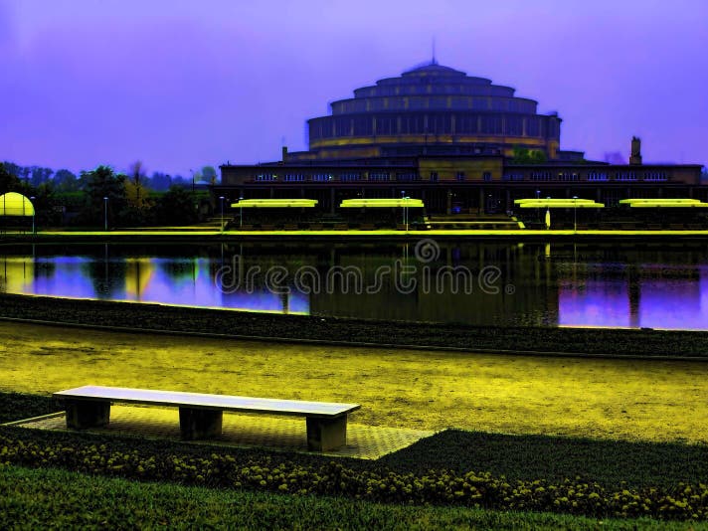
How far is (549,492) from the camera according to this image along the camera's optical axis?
9.97 metres

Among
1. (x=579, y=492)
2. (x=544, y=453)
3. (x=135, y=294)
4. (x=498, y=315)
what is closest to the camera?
(x=579, y=492)

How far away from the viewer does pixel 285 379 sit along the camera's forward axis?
18221mm

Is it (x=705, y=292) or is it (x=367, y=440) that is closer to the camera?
(x=367, y=440)

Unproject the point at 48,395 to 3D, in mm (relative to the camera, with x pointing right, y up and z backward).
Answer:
(-5538, -2351, -16459)

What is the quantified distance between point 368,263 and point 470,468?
49840 mm

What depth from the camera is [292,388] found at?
56.6 feet

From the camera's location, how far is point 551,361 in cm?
2057

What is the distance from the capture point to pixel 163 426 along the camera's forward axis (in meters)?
13.9

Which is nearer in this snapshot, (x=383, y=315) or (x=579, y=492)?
(x=579, y=492)

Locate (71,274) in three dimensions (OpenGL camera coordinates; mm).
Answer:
(-16293, -546, -52326)

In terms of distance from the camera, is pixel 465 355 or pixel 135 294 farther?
pixel 135 294

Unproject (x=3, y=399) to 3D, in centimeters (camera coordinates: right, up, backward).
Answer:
(-589, -225, -1528)

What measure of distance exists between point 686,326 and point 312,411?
71.5 feet

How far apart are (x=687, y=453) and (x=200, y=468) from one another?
20.9 ft

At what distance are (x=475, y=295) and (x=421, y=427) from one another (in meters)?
26.2

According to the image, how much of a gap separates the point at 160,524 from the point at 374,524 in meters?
2.05

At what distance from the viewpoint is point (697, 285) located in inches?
1803

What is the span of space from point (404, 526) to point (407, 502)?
104 centimetres

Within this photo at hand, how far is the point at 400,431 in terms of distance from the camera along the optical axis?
13625 mm

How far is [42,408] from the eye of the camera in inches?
587

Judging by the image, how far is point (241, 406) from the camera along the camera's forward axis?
12958mm

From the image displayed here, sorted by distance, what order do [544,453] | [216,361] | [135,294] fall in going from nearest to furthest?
[544,453] → [216,361] → [135,294]
